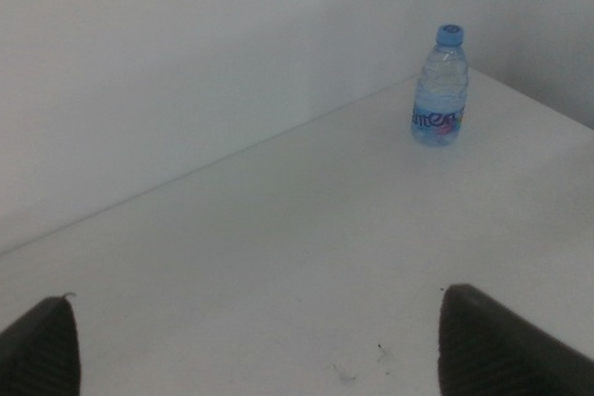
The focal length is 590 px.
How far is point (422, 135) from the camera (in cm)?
79.3
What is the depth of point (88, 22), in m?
0.64
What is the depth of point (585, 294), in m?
0.60
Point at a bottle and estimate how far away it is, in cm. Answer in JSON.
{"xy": [442, 80], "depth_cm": 75.4}
